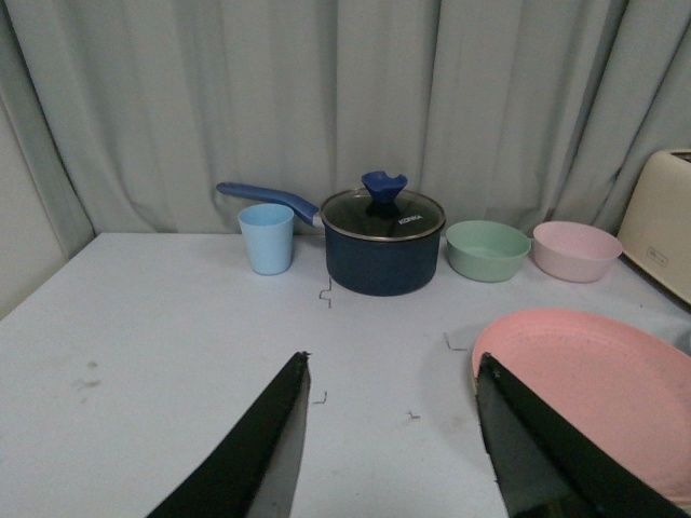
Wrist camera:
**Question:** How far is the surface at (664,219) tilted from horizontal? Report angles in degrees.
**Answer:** roughly 88 degrees

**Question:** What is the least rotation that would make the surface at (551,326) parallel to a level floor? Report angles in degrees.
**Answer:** roughly 46 degrees

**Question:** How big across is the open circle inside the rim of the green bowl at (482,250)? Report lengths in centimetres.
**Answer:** roughly 10.7 cm

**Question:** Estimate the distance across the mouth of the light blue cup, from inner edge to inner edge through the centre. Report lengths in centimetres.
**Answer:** roughly 6.6 cm

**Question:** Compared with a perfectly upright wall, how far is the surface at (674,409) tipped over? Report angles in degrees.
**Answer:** roughly 84 degrees

